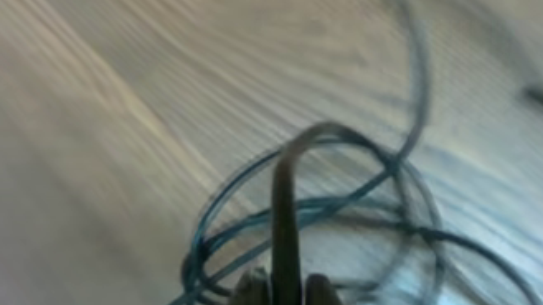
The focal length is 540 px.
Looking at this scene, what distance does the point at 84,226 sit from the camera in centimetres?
34.8

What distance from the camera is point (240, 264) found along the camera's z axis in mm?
331

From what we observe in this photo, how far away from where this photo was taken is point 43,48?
0.383 metres

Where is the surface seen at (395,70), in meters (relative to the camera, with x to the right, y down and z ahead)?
(0.083, -0.055, 0.352)

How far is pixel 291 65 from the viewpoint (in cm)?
36.0

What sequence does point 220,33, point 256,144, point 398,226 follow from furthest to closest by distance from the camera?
point 220,33
point 256,144
point 398,226

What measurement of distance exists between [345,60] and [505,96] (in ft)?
0.352

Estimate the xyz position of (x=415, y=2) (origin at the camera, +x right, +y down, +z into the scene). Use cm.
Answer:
(10.1, -10.5, 36.2)

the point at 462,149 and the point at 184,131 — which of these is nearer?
the point at 462,149

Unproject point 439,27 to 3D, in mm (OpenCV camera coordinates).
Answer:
(116, -86, 356)

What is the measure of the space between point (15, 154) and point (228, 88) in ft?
0.486

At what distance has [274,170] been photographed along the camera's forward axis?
0.339 m

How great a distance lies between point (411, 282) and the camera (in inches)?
12.52

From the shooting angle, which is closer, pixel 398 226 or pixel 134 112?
pixel 398 226

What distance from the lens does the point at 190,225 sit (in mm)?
341

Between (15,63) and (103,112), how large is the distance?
79 mm

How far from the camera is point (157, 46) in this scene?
374 millimetres

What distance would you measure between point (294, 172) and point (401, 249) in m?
0.080

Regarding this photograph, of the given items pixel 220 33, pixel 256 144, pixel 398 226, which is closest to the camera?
pixel 398 226

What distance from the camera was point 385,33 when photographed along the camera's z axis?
0.359 meters

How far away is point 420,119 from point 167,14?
19.1 cm

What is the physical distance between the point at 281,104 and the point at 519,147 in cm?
15.4
